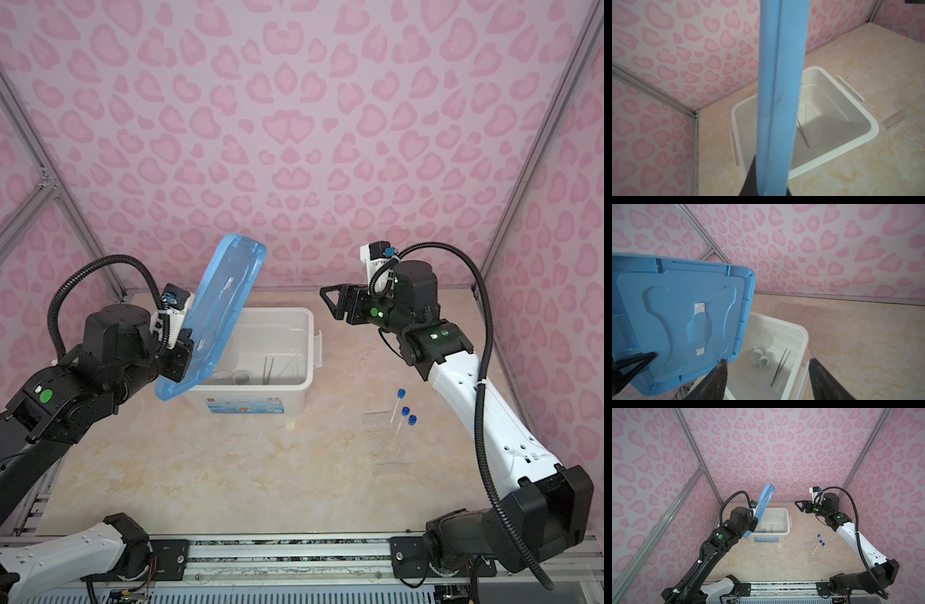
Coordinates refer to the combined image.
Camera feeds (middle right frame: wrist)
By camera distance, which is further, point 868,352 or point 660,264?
point 868,352

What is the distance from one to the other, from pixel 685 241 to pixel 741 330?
62.6cm

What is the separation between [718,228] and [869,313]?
2.529 feet

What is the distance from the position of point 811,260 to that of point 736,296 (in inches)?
13.78

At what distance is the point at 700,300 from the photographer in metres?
0.218

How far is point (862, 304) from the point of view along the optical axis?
1.353 ft

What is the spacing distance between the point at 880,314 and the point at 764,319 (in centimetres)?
39.4

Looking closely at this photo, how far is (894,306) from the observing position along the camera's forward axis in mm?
359

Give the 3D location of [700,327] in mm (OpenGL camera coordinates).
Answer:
(-147, -52, -238)

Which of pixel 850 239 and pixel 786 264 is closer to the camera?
pixel 850 239

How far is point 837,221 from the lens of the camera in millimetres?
317

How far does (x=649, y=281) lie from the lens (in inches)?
6.51

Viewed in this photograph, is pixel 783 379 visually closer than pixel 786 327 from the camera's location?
No

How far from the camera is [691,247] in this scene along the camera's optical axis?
0.634 meters

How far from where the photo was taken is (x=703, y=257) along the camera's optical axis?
0.661 metres

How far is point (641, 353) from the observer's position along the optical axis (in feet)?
0.671

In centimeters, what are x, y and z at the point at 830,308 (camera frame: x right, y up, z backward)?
(27.0, -2.4, -46.9)
